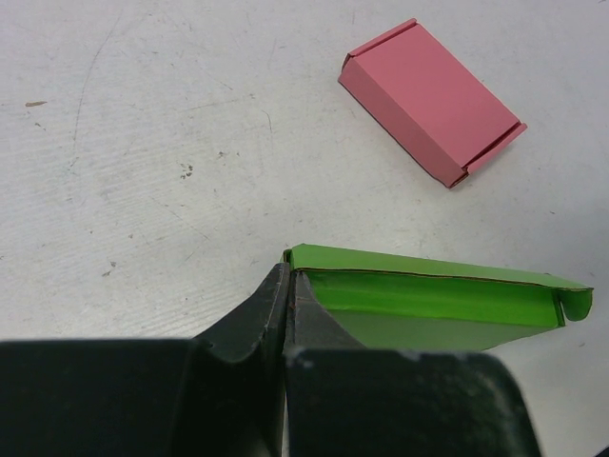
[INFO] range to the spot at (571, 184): 12.2 in
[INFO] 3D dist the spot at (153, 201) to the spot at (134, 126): 2.4 in
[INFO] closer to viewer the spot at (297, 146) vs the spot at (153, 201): the spot at (153, 201)
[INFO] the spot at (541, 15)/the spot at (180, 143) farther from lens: the spot at (541, 15)
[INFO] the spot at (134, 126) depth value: 10.1 in
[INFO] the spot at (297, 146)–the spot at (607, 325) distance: 10.2 in
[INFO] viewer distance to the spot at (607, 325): 10.5 in
